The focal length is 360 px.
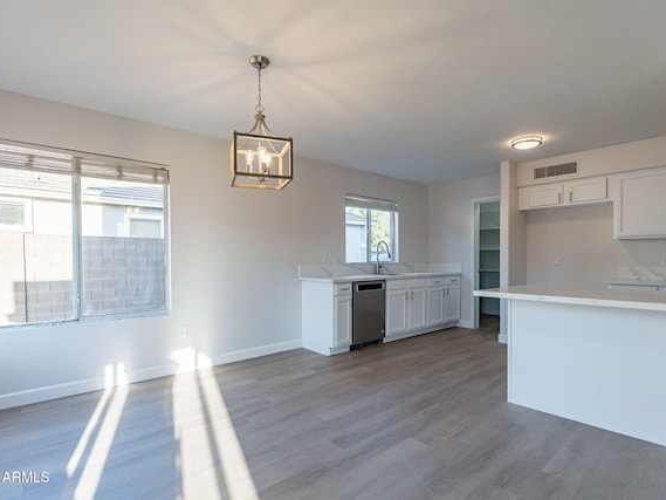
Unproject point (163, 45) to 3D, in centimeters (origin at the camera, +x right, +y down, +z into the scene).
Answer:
(-104, -126, 222)

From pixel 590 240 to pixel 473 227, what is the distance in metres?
1.60

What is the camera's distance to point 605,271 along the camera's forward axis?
456cm

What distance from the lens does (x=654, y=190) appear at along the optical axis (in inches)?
153

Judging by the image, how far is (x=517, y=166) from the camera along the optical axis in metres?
4.91

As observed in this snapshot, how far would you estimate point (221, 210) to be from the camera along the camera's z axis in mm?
4008

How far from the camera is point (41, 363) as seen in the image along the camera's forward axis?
303 cm

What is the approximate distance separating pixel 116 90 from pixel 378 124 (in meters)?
2.26

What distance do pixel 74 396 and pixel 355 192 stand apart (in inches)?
157

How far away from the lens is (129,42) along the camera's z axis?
7.23 ft

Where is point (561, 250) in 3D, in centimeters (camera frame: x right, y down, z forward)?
(321, 0, 497)

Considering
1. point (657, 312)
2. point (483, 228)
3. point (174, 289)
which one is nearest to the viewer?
point (657, 312)

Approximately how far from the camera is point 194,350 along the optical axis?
3.80 meters

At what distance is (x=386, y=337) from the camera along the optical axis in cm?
493

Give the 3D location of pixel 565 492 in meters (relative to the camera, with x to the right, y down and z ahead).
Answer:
(1.20, 1.24, 1.82)

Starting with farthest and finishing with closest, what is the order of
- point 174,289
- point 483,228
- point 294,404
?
point 483,228 → point 174,289 → point 294,404

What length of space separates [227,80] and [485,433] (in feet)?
10.2

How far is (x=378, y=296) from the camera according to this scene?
4735mm

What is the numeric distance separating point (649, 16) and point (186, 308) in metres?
4.17

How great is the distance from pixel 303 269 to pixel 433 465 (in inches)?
118

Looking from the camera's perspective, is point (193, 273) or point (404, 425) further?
point (193, 273)

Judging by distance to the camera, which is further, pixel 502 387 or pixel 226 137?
pixel 226 137

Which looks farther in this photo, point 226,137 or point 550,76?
point 226,137
